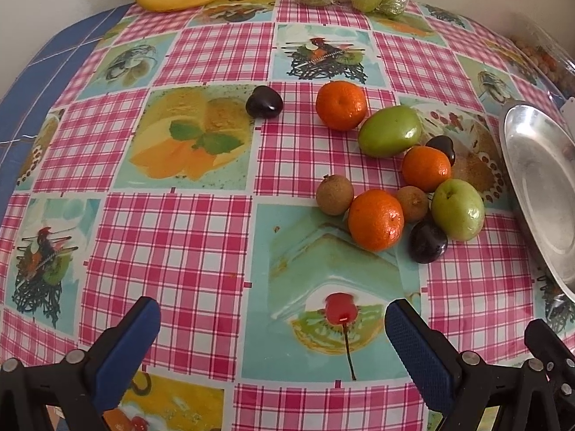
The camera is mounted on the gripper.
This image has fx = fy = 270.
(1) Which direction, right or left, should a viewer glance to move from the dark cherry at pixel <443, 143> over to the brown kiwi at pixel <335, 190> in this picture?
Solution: left
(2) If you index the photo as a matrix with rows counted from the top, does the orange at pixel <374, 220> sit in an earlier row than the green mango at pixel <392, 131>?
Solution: no
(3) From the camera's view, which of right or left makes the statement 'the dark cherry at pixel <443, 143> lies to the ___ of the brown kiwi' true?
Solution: right
